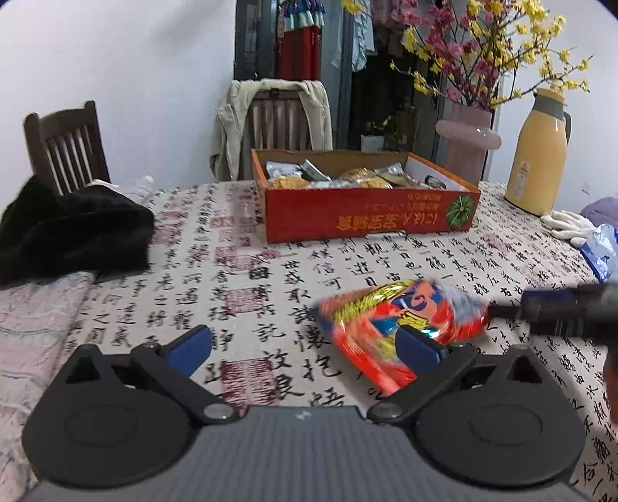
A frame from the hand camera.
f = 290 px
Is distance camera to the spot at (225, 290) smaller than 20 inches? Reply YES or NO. YES
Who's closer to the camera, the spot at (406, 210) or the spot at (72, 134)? spot at (406, 210)
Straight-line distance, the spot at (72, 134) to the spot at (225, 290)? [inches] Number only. 33.6
